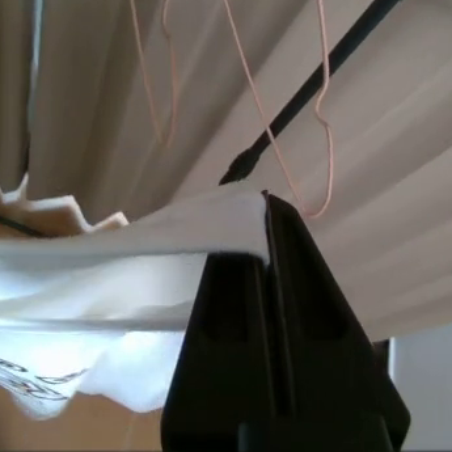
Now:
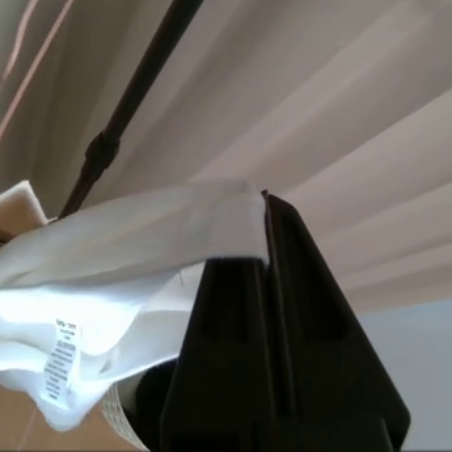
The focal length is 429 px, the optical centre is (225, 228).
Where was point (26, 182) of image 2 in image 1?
[120, 213]
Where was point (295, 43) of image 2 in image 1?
[384, 78]
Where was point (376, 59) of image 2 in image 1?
out of view
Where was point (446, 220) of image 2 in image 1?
out of view
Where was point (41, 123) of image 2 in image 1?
[150, 155]
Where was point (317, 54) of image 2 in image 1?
[403, 85]
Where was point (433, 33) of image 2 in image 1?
out of view
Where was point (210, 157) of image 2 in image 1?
[300, 177]
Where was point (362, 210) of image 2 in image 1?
[434, 220]
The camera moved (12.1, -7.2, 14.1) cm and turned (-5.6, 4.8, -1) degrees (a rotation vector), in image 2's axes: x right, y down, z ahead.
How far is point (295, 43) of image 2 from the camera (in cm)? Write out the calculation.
In image 1: (384, 78)
Lens distortion: small
Corrected for the turn = (384, 78) rotated by (5.6, -4.8, 1) degrees = (353, 37)
Shift in x = 353 - 295 = 58 px
Pixels from centre = 353 - 225 = 128 px
Depth = (focal length × move right - pixels from centre × move ahead) / shift = (429 × 12.1 - 128 × 14.1) / 58 = (5190.9 - 1804.8) / 58 = 3386.1 / 58 = 58.4 cm
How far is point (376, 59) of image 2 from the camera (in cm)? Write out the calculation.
In image 1: out of view, so can't triangulate
Depth by eye ≈ 57.1 cm
